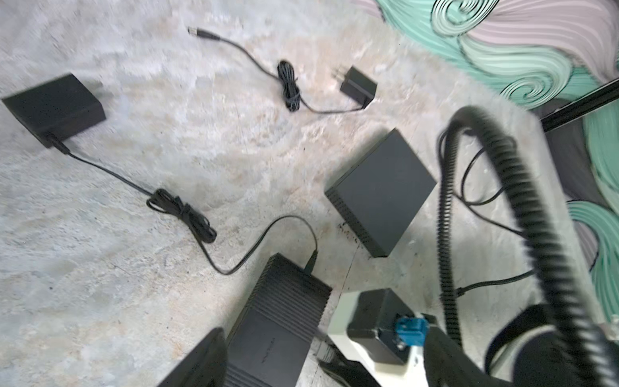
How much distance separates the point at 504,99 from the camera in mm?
660

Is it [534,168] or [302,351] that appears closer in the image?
[302,351]

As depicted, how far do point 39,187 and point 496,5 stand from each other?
0.743 meters

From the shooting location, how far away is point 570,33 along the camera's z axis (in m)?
0.537

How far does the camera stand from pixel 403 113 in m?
0.457

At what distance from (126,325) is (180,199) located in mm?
101

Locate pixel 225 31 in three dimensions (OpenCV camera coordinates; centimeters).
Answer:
(-10.8, -19.7, 34.9)

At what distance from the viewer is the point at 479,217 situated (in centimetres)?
45.7

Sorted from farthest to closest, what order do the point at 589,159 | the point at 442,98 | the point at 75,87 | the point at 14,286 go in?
the point at 589,159
the point at 442,98
the point at 75,87
the point at 14,286

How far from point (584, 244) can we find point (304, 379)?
793mm

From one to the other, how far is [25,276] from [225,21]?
0.320 m

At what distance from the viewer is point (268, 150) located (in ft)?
1.051

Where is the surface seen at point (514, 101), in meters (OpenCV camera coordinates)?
(0.579, -0.243, 0.711)

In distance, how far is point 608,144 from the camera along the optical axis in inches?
24.72

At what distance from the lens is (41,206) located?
0.221 meters

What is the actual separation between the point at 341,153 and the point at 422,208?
0.152 meters

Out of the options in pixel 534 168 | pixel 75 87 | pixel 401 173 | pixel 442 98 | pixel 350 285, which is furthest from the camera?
pixel 534 168

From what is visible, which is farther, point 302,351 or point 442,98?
point 442,98

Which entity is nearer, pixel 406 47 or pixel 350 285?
pixel 350 285

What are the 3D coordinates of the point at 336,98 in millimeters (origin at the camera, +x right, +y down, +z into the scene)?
(42, -134, 398)

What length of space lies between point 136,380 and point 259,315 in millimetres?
96

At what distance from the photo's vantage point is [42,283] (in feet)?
0.683

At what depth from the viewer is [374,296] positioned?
0.171 meters
